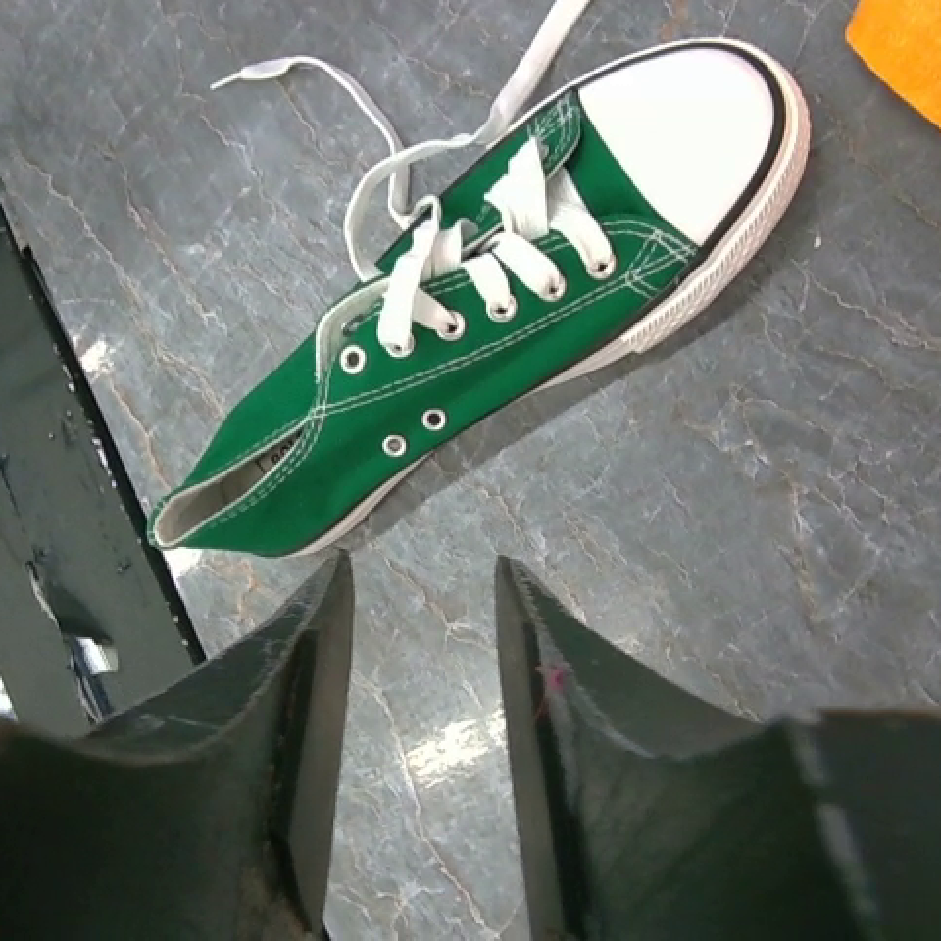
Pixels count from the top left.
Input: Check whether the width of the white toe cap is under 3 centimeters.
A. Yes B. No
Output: B. No
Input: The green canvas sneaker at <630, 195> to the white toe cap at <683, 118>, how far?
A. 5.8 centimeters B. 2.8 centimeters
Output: B. 2.8 centimeters
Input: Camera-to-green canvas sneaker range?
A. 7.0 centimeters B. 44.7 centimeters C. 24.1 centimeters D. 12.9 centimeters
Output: C. 24.1 centimeters
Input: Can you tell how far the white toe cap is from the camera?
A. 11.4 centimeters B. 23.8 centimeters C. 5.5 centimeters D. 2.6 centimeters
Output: B. 23.8 centimeters
